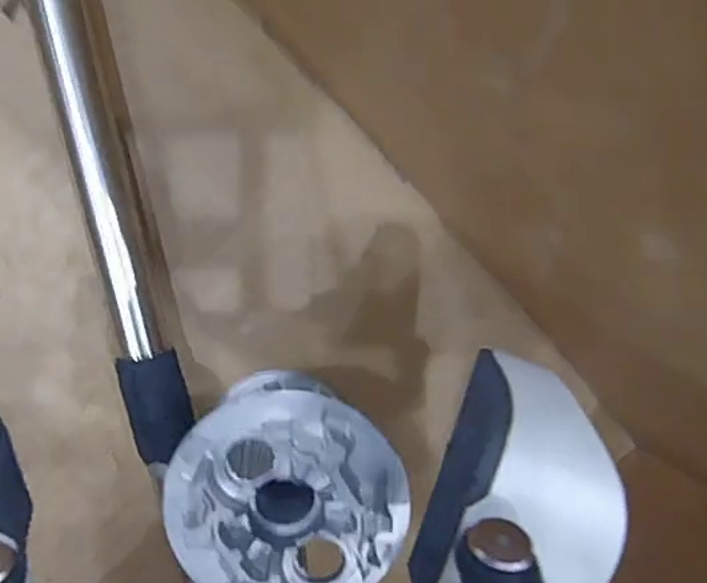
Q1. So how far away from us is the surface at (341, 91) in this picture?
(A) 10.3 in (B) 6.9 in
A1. B

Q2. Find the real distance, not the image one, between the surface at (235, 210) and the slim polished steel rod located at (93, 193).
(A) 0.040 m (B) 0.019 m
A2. A

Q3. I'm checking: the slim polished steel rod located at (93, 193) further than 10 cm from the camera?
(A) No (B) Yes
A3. B

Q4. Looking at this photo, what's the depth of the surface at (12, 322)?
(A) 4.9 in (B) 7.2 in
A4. B

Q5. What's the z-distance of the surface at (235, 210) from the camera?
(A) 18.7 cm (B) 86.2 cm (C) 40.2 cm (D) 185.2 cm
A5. A

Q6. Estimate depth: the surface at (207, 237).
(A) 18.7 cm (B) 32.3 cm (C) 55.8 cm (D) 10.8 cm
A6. A

